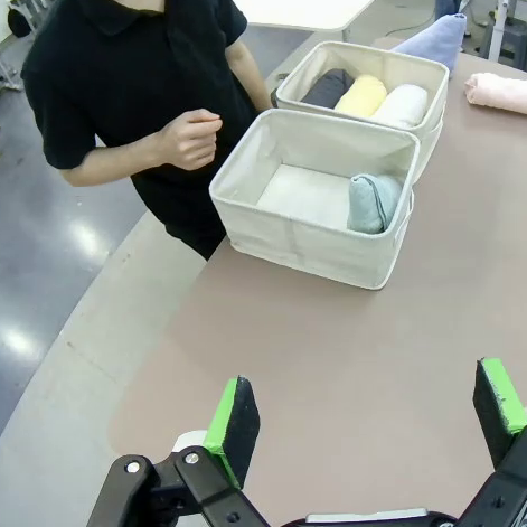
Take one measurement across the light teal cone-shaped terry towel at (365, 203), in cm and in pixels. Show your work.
Actual span ≈ 6.6 cm
Edge pixels: (349, 203), (396, 205)
Apparent span = √((396 − 349)² + (205 − 203)²) = 47 px
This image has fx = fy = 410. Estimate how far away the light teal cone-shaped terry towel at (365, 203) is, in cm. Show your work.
Distance from the camera = focal length × actual span ÷ apparent span = 410 × 6.6 ÷ 47 = 57.6 cm
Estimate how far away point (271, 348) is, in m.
0.601
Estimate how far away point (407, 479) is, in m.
0.487
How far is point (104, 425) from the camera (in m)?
1.369
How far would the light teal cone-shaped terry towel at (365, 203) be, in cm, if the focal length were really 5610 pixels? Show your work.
Distance from the camera = focal length × actual span ÷ apparent span = 5610 × 6.6 ÷ 47 = 787.8 cm
